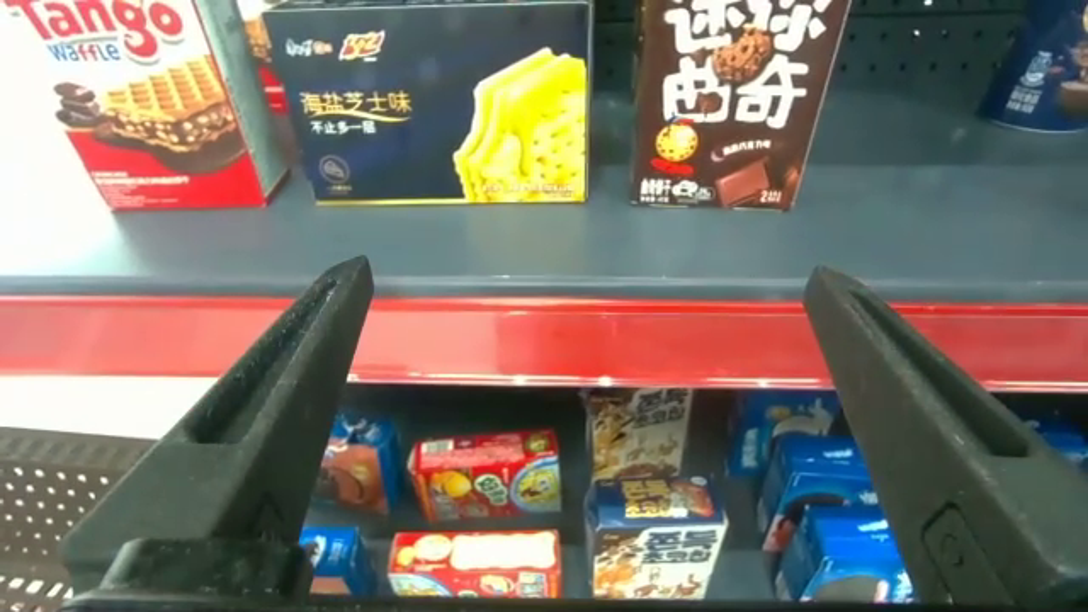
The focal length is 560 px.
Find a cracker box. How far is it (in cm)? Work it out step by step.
Position in the image: (446, 102)
Edge pixels: (289, 102), (590, 102)
Size in pixels = 590 - 289 = 301 px
True size ~ 16.1 cm
Distance = focal length * true size / size in pixels = 560 * 16.1 / 301 = 30.0 cm
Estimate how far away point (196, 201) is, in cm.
33.7
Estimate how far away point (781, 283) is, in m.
0.264
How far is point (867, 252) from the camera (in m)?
0.286
